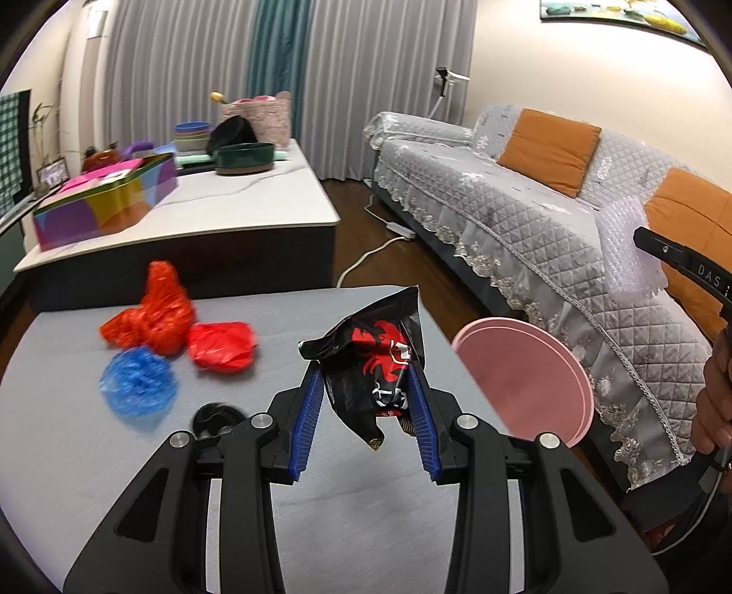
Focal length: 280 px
Prompt: Check whether the distance from the camera to the surface at x=240, y=90 is below 80 centimetres. Write 1 for yes and 0 for no.
Response: 0

Prompt: Tell me the distance from the camera to the surface at x=320, y=93. No need to be exact. Say it as you would aloud.
Response: one hundred sixty-three centimetres

Prompt: Please give distance of the surface at x=363, y=292 from the surface at x=397, y=257. No need to be exact. Say it as you would aloud.
Response: seventy-nine centimetres

Prompt: Tell me if the surface at x=331, y=121 is farther away than the surface at x=465, y=204. Write 1 for yes and 0 for no.
Response: 1

Prompt: Tell me the distance from the camera to the surface at x=397, y=257. No need to be exact. Say it as you would aloud.
Response: one hundred sixteen centimetres

Prompt: Depth reading at the surface at x=554, y=225? No need to be exact. Say it as you would aloud.
Response: fifty-five centimetres

Prompt: What's the distance to the surface at x=363, y=292 from the camera position? No need to be exact. Say it as you would aloud.
Response: thirty-nine centimetres

